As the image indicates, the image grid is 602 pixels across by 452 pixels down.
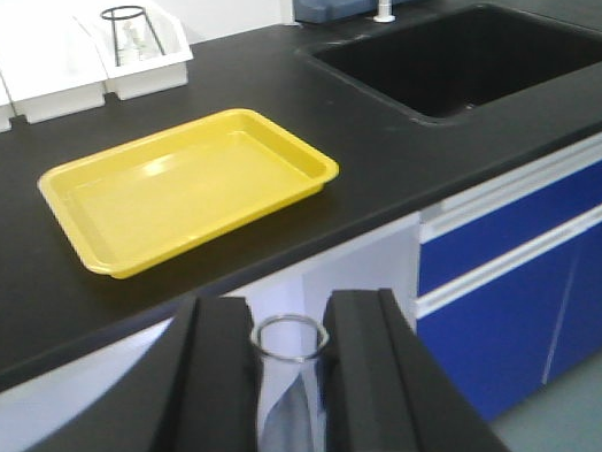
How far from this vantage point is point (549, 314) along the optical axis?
1.144 metres

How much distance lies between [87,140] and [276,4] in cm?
63.1

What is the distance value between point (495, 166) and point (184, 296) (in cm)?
45.8

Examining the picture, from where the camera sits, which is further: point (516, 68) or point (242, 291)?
point (516, 68)

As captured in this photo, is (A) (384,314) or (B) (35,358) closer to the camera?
(A) (384,314)

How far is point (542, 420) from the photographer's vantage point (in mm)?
1324

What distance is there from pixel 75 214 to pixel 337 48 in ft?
2.286

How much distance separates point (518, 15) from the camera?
50.02 inches

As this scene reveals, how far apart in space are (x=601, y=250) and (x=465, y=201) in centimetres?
47.4

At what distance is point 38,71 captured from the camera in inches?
43.50

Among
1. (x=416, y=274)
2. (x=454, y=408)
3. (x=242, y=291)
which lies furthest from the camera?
(x=416, y=274)

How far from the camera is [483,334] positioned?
1.038 meters

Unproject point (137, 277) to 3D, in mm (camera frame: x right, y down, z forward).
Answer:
(-181, 57, 628)

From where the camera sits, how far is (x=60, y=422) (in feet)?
2.048

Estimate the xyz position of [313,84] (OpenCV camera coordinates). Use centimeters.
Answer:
(2.2, -25.9, 102.5)

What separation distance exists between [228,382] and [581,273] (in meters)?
1.175

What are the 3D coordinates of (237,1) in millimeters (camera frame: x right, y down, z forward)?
(-144, -508, 1257)

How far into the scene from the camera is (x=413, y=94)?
137.0 centimetres

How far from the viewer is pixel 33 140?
909 mm

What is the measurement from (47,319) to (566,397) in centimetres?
121.0

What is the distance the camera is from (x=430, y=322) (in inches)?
36.38

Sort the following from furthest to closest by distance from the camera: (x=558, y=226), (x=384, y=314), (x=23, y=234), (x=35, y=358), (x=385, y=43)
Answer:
(x=385, y=43) > (x=558, y=226) > (x=23, y=234) > (x=35, y=358) > (x=384, y=314)

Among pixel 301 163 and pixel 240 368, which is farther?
pixel 301 163
